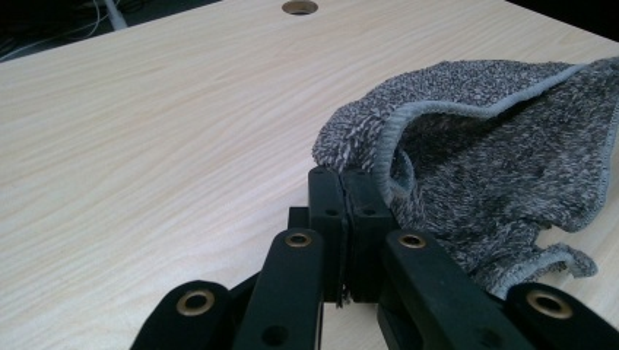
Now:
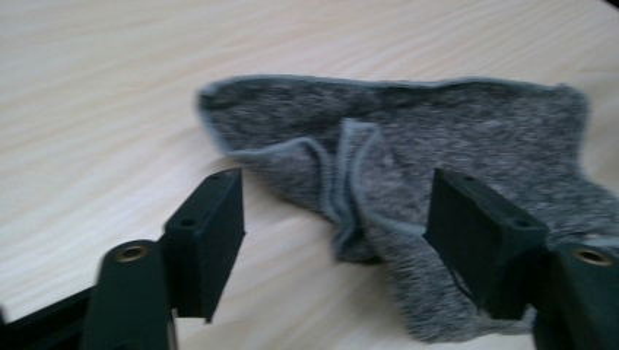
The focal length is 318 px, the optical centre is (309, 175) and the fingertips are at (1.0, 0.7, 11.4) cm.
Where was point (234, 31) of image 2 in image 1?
[223, 68]
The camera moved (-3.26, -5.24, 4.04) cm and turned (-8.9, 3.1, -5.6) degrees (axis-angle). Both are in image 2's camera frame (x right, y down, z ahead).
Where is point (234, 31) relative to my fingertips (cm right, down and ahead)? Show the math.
Same point in image 1: (223, 68)
Lens distortion: small
Corrected for the turn = (223, 68) rotated by (8.9, -3.1, 5.6) degrees = (212, -3)
Disparity in y = -3 - 31 = -34 px
Pixels from centre = -3 - 175 = -178 px
Depth = (focal length * move down - pixels from centre * move ahead) / disparity = (318 * (-5.24) - (-178) * 4.04) / (-34) = (-1666.32 - (-719.12)) / (-34) = -947.2 / (-34) = 27.9 cm
Right of the camera ~ -6.7 cm
Down from the camera ~ -12.8 cm
Offset = (right, down, depth) - fingertips = (-6.7, -12.8, 27.9) - (1.0, 0.7, 11.4) = (-7.7, -13.5, 16.5) cm
If I closed now, would that point be between the fingertips? no
